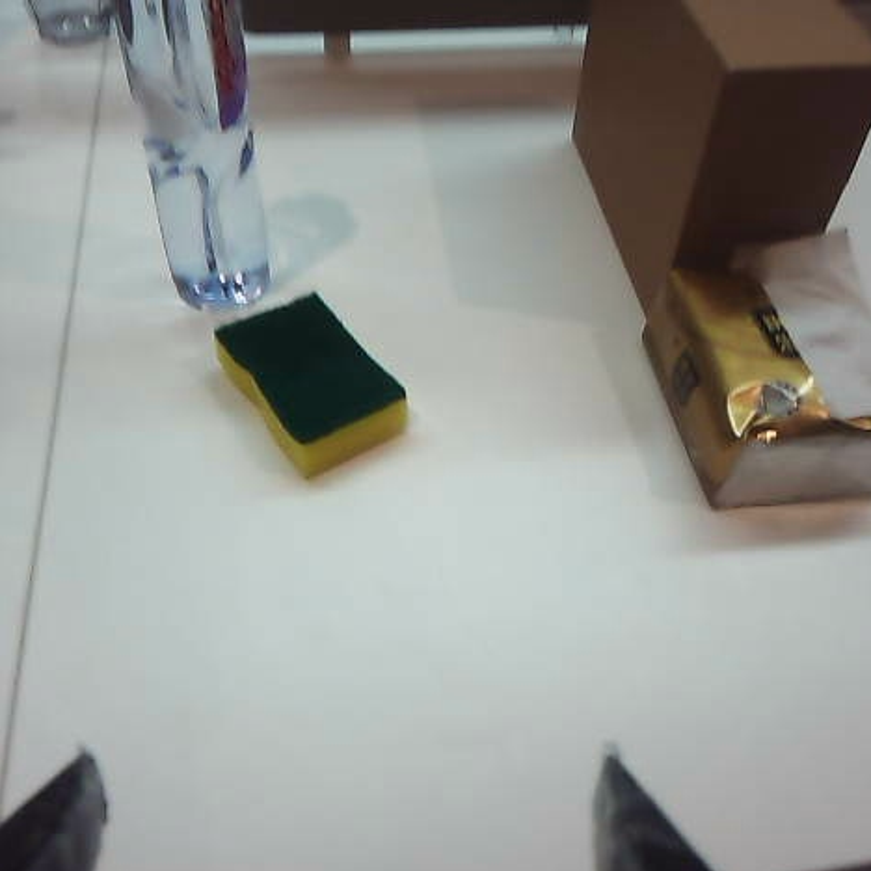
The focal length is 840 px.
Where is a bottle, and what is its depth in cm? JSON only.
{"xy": [183, 45], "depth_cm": 41.8}
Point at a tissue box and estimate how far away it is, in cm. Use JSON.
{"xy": [762, 436], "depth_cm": 42.5}
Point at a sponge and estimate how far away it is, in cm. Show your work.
Pixel: (328, 401)
Edge pixels: (263, 414), (358, 344)
Size in the image = √((358 - 263)² + (414 - 344)²) = 118 px
Real size ≈ 7.0 cm
Distance = focal length × real size / size in the image = 840 × 7.0 / 118 = 49.8 cm
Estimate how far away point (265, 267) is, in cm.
54.9
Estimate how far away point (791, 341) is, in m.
0.46
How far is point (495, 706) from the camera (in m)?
0.39
